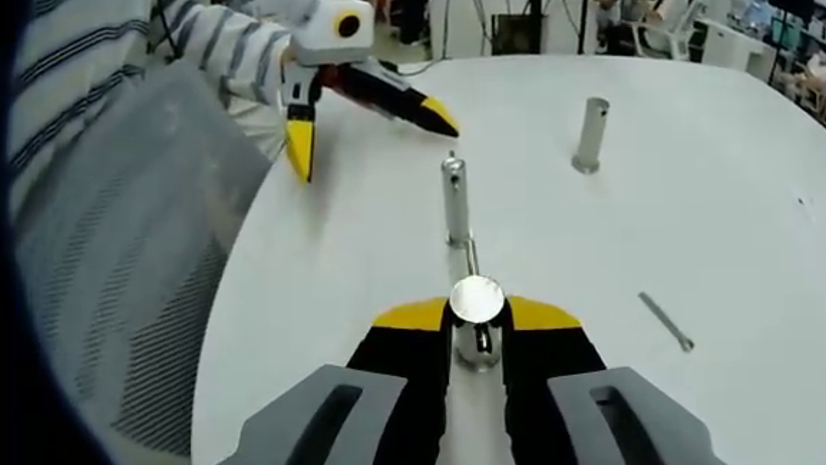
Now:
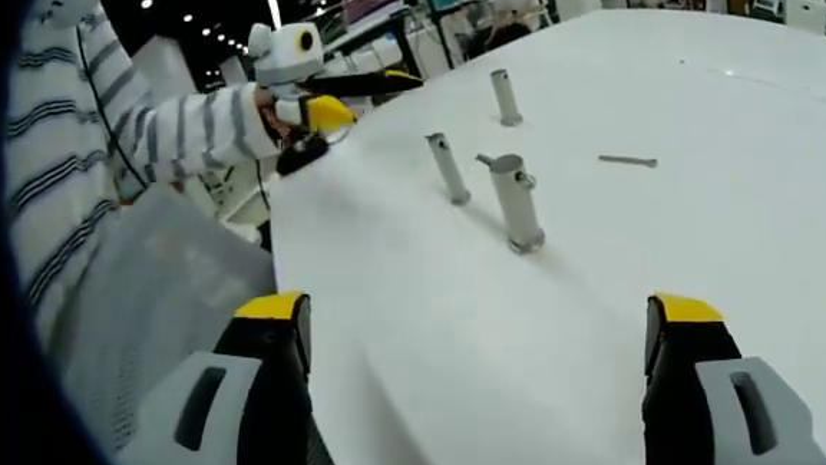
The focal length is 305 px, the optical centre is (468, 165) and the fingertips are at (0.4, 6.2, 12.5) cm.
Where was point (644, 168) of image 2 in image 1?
[677, 347]
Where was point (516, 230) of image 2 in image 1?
[467, 351]
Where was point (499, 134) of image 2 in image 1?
[562, 176]
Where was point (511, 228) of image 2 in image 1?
[463, 343]
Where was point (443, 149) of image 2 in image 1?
[457, 189]
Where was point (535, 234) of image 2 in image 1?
[487, 358]
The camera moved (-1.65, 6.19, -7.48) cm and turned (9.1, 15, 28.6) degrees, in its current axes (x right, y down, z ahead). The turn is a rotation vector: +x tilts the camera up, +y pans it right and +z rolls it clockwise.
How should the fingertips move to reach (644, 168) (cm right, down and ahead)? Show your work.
Same point in image 1: (677, 347)
Lens distortion: too large to triangulate
Depth by eye ≈ 22.0 cm
Right of the camera ≈ 14.4 cm
Down from the camera ≈ 0.2 cm
From the fingertips = (right, down, depth) - fingertips = (14.4, 0.2, 22.0) - (0.4, 6.2, 12.5) = (14.0, -6.0, 9.5) cm
Is that point where the fingertips would close? no
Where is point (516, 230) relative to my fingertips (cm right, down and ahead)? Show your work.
Same point in image 1: (467, 351)
Lens distortion: too large to triangulate
Depth by eye ≈ 18.6 cm
Right of the camera = (x - centre x) · depth / focal length = (516 - 468) · 18.6 / 305 = 2.9 cm
Down from the camera = (y - centre y) · depth / focal length = (230 - 165) · 18.6 / 305 = 4.0 cm
From the fingertips = (right, down, depth) - fingertips = (2.9, 4.0, 18.6) - (0.4, 6.2, 12.5) = (2.5, -2.2, 6.1) cm
Is that point where the fingertips would close? no
